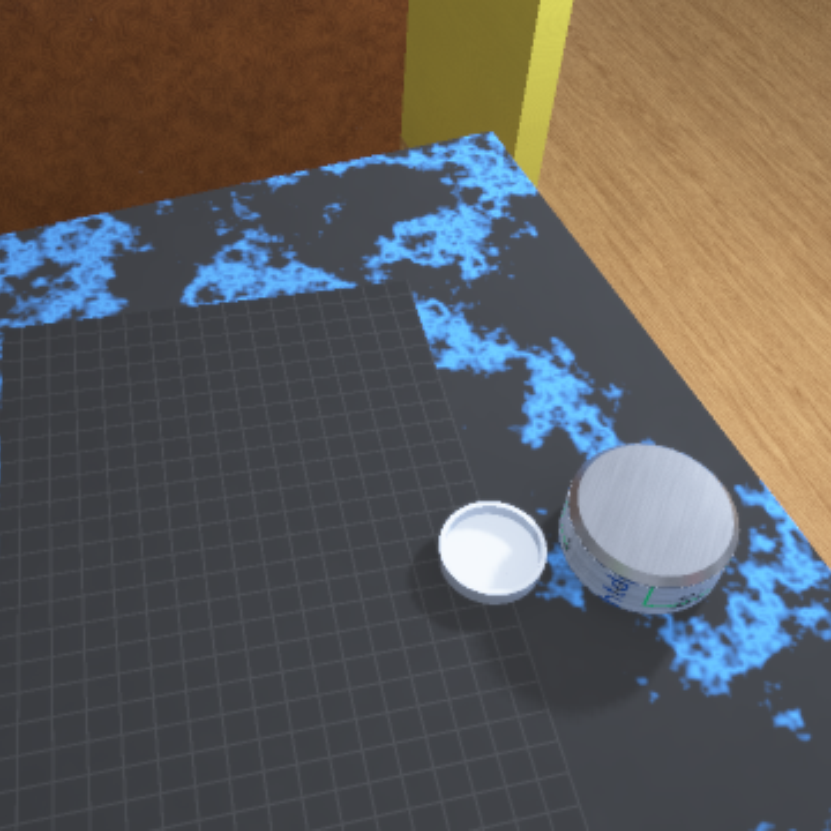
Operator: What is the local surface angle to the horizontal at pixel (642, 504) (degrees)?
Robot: approx. 0°
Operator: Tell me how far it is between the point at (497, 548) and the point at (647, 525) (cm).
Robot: approx. 7.6 centimetres
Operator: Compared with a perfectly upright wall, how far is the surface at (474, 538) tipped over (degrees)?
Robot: approx. 90°
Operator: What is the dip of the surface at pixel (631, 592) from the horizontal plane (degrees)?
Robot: approx. 89°
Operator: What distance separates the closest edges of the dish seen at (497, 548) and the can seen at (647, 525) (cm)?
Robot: approx. 0.9 centimetres
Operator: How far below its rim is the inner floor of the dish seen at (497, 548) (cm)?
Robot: approx. 0.8 centimetres
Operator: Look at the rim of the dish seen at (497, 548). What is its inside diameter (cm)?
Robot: approx. 4.9 centimetres
